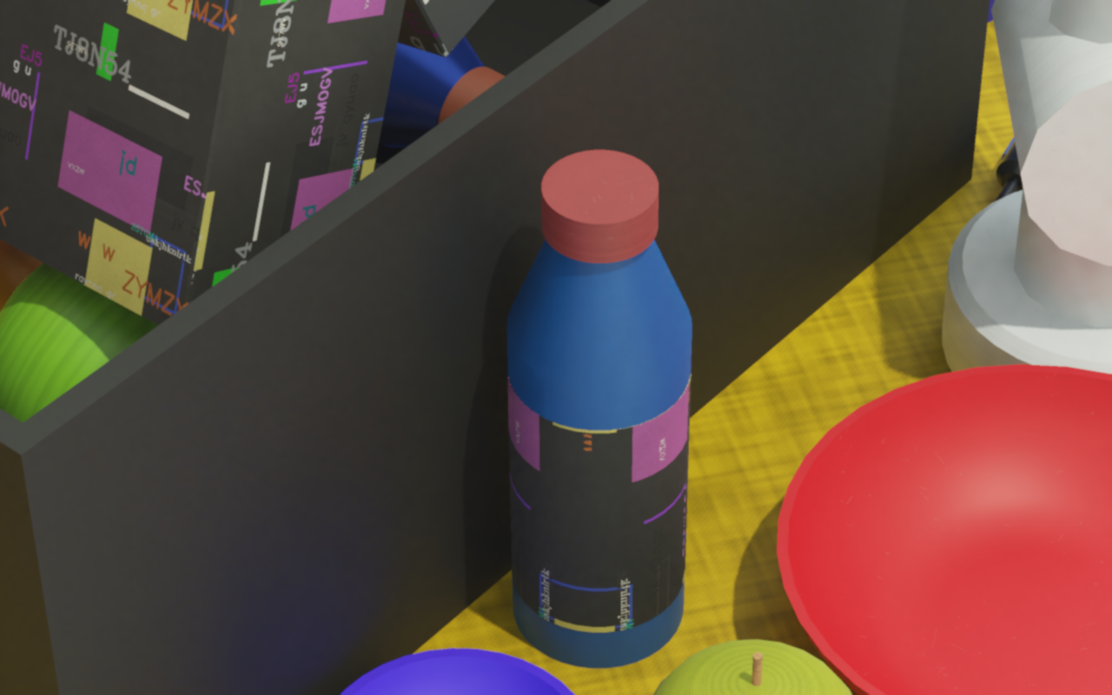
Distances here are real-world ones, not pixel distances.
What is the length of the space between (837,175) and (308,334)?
9.68 inches

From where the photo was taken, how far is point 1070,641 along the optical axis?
0.927 m

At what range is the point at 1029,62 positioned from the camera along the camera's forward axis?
3.068 feet

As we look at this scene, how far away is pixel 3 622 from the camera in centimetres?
80.0

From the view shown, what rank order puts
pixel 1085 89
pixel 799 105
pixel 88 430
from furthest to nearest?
pixel 799 105 > pixel 1085 89 > pixel 88 430

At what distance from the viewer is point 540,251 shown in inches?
33.72

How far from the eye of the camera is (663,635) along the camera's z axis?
92.9cm

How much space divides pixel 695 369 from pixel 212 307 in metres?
0.242

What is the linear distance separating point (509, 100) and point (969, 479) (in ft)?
0.679

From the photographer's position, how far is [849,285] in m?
1.047

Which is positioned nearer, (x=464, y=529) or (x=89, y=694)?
(x=89, y=694)

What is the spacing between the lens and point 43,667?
0.799 meters

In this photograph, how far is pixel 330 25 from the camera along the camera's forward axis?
2.736 feet

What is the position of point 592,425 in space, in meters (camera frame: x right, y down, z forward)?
(0.010, 0.020, 0.863)

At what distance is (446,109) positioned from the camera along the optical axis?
3.475 ft

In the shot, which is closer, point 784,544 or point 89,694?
point 89,694

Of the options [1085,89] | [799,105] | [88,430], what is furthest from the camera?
[799,105]

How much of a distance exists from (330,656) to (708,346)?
0.546 ft

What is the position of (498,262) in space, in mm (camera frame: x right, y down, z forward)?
(-15, -22, 873)

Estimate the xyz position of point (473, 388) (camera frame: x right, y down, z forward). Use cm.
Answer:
(-2.2, 1.1, 89.2)

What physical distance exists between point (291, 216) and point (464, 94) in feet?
0.703

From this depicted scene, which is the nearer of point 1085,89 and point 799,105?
point 1085,89

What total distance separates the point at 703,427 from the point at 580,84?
0.167m
